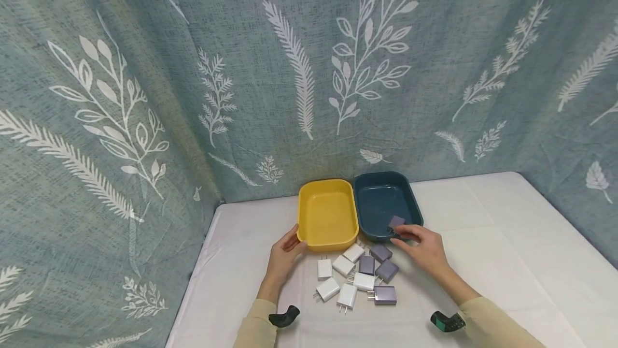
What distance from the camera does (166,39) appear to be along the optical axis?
0.452 metres

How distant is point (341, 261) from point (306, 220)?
17.3cm

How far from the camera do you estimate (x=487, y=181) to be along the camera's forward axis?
0.746 m

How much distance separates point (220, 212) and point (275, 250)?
1.005ft

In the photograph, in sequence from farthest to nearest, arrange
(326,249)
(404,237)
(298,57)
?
1. (326,249)
2. (404,237)
3. (298,57)

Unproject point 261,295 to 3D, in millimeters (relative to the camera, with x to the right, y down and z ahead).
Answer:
(-125, 292, 516)

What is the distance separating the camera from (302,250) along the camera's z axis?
591 millimetres

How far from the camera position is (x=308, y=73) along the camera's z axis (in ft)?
1.548

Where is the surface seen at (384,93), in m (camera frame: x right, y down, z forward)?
(0.147, -0.199, 0.540)

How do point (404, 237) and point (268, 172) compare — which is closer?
point (404, 237)

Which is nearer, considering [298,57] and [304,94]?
[298,57]

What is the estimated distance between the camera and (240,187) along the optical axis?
28.65 inches

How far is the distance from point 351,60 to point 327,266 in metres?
0.523

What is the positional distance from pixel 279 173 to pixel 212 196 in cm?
26.0

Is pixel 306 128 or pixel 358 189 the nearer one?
pixel 306 128

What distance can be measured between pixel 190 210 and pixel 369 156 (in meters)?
0.506

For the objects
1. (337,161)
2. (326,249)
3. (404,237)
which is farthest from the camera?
(337,161)

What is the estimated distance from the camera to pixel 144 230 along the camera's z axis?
47.5 cm

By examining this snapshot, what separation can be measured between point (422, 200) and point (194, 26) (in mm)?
733

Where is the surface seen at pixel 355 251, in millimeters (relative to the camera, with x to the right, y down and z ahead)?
(92, 222, 609)

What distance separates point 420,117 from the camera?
1.921 ft

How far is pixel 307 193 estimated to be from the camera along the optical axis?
744 mm

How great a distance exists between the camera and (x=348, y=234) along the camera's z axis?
2.185ft
